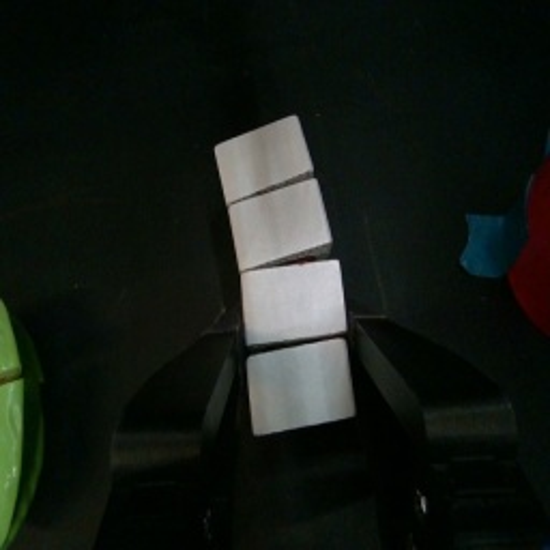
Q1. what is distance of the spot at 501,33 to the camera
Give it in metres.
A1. about 0.192 m

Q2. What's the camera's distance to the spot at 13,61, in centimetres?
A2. about 19.0 cm

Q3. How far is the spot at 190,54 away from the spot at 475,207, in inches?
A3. about 6.5 in

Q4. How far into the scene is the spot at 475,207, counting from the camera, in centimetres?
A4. about 16.6 cm

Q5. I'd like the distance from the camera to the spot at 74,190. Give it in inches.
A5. about 6.7 in

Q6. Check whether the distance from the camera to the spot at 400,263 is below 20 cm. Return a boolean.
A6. true

